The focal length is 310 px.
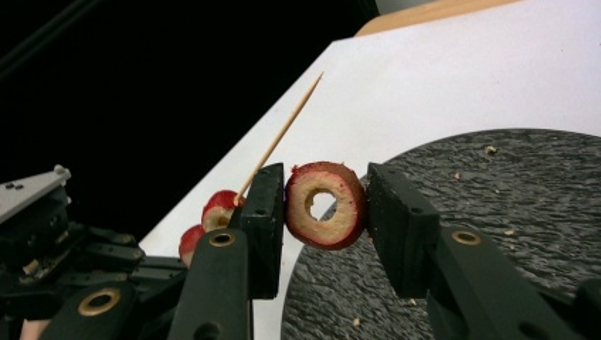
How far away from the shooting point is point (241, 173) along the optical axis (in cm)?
42.2

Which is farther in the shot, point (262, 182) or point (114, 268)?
point (114, 268)

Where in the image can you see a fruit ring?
[326, 206]

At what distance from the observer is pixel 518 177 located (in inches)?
6.76

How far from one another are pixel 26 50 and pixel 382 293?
120.9 centimetres

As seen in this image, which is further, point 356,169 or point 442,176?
point 356,169

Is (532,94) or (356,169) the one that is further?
(356,169)

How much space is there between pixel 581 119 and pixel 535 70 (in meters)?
0.068

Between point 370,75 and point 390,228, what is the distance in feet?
1.144

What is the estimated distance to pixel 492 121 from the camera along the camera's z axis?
0.229 m

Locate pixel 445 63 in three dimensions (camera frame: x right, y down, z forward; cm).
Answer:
(15.1, -11.1, 31.4)

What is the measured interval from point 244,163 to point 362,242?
0.265 meters

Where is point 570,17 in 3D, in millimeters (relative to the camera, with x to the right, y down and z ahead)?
(223, -126, 252)

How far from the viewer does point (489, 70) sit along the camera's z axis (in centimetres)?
26.8

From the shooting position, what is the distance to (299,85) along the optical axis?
20.40 inches

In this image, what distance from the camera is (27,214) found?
0.198m

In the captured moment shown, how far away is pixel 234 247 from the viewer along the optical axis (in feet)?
0.219

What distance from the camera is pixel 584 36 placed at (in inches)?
9.09
